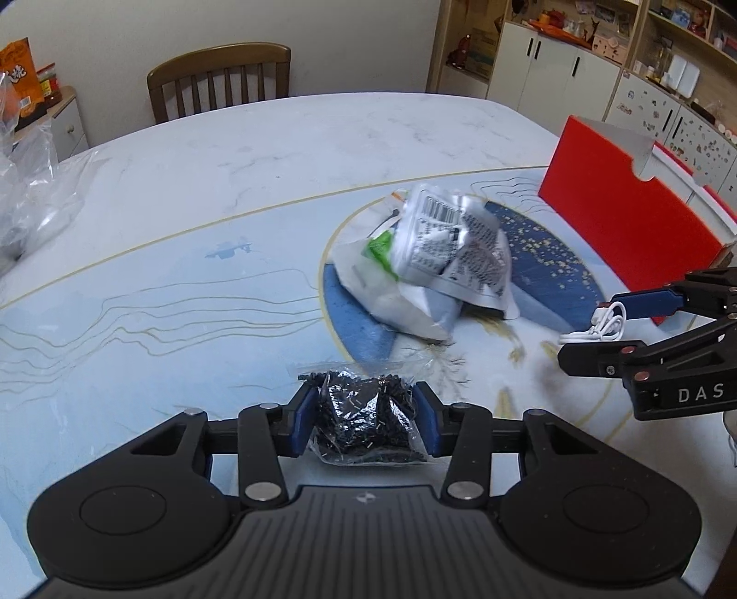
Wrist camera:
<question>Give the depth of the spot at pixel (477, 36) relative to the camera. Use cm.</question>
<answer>200.9 centimetres.</answer>
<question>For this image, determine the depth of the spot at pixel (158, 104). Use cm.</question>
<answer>76.2 centimetres.</answer>
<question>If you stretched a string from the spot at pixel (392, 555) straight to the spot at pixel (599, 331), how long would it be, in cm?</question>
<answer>20.0 centimetres.</answer>
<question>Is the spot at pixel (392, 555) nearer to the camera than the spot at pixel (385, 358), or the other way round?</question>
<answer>The spot at pixel (392, 555).</answer>
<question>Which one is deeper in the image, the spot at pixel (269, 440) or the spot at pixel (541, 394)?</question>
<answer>The spot at pixel (541, 394).</answer>
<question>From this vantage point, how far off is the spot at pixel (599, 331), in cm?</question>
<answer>18.1 centimetres.</answer>
